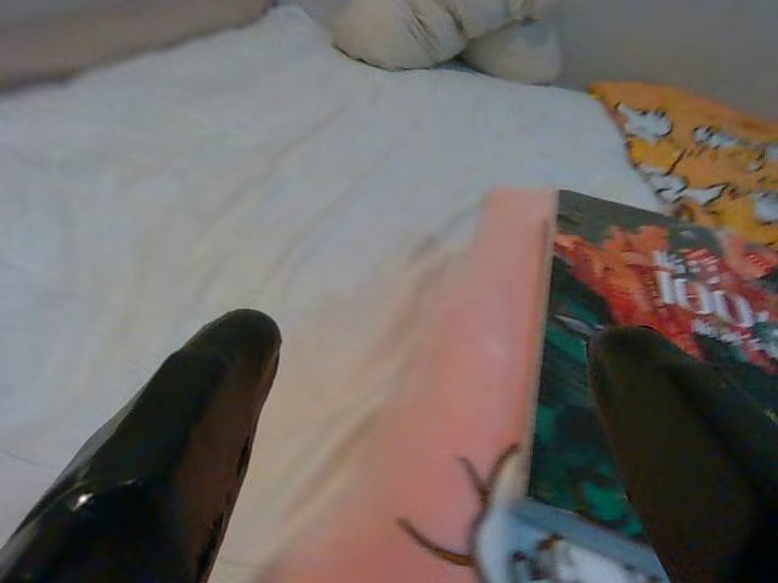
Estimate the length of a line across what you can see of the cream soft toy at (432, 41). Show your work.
Real span ≈ 44.7 cm
Edges: (334, 41), (557, 41)
Span in pixels = 557 - 334 = 223 px
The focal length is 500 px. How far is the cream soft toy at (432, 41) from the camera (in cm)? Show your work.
Depth = focal length * real span / span in pixels = 500 * 44.7 / 223 = 100.2 cm
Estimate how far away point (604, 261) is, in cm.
25.1
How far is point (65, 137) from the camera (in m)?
0.515
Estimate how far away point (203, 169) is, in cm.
51.9
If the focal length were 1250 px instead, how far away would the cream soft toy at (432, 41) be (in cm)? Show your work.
Depth = focal length * real span / span in pixels = 1250 * 44.7 / 223 = 250.6 cm
